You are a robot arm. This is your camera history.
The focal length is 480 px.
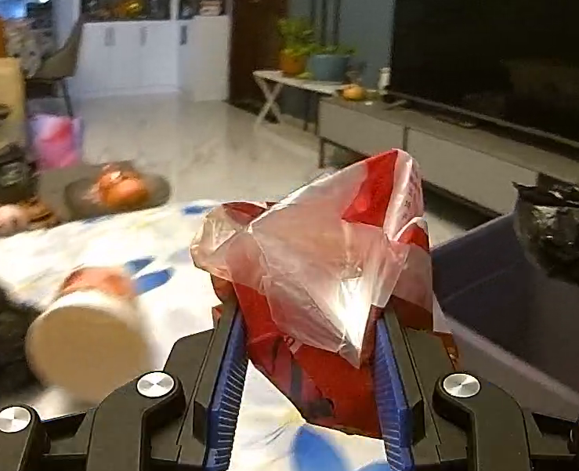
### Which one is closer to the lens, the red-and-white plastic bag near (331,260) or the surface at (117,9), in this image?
The red-and-white plastic bag near (331,260)

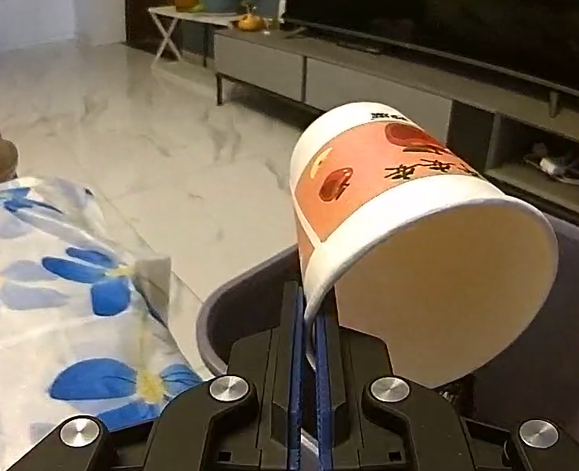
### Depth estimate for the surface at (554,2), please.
113 cm

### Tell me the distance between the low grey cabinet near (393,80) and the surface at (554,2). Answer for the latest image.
57 cm

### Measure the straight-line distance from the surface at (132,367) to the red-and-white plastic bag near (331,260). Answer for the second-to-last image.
18 cm

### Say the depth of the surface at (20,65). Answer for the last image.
315 cm

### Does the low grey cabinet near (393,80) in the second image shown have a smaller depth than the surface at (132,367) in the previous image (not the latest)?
No

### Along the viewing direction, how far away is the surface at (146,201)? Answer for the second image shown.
150 cm

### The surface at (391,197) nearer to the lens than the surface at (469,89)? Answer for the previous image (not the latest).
Yes

